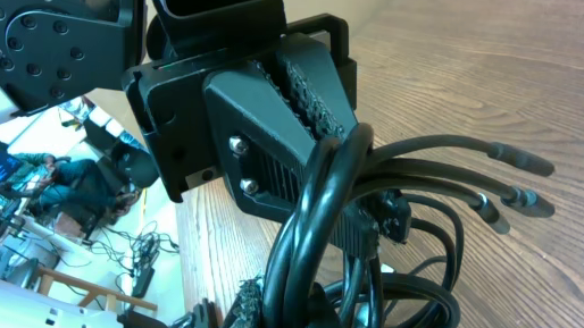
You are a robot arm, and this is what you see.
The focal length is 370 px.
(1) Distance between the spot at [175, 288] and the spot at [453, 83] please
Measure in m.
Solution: 2.060 m
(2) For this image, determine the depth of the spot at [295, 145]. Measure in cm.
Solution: 11.5 cm
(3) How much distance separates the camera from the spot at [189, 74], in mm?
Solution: 131 mm
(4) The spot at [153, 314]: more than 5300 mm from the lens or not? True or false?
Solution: False
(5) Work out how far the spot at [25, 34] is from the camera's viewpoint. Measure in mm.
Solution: 183 mm
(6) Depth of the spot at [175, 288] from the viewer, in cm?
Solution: 217.9 cm
